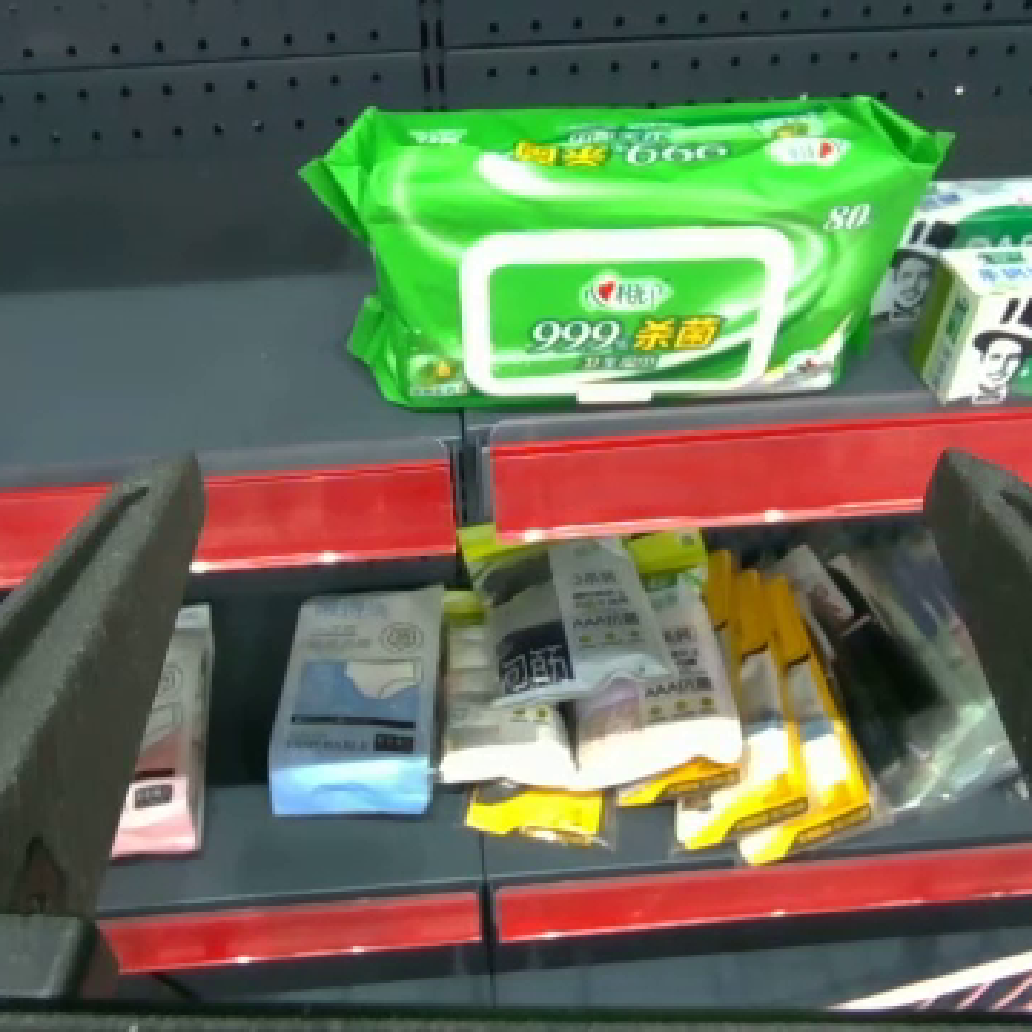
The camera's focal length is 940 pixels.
Input: the green wipes pack seen at (634, 253) broader than 5 cm
Output: Yes
